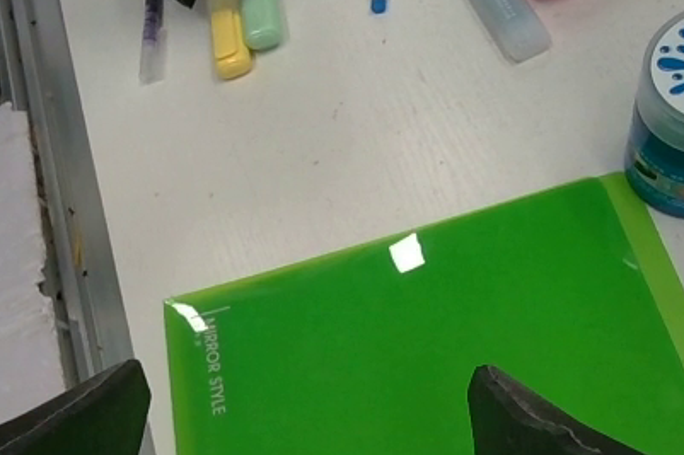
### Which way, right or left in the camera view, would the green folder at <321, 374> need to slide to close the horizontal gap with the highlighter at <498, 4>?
right

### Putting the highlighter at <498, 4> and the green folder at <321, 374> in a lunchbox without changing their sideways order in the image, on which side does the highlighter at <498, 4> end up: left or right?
right

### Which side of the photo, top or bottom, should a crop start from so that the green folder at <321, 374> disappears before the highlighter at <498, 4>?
bottom

